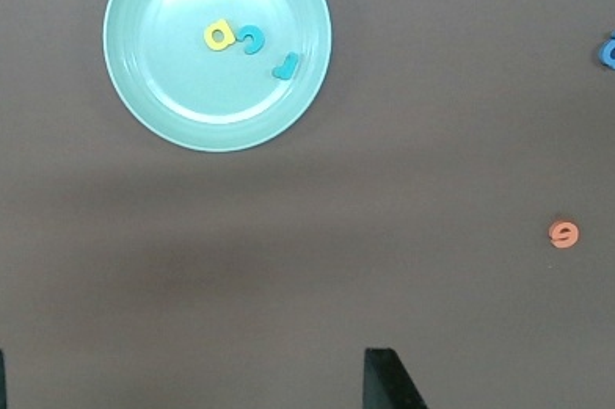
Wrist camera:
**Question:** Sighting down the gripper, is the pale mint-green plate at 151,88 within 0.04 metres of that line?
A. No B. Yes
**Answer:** A

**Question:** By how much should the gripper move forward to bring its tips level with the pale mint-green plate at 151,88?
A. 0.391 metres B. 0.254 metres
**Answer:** A

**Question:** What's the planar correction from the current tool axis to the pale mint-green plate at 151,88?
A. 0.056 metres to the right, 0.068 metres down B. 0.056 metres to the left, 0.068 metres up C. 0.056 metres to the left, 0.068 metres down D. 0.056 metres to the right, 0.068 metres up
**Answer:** B

